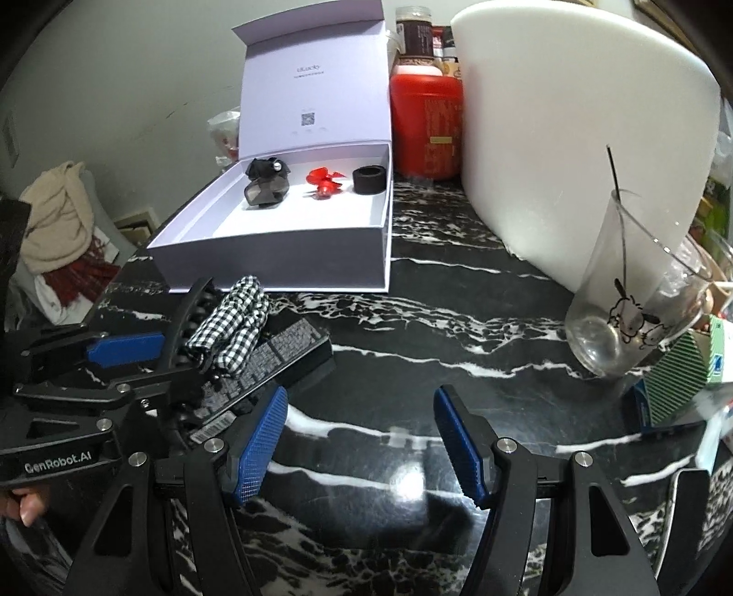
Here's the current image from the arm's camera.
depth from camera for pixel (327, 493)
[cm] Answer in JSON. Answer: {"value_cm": 12.5}
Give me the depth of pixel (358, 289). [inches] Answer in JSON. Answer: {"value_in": 8.7}
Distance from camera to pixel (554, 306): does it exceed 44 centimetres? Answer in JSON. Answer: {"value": false}
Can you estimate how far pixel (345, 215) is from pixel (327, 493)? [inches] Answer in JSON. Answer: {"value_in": 10.5}
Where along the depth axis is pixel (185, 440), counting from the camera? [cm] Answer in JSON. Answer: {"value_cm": 12.5}
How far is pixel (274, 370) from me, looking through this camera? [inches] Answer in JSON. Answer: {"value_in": 6.3}
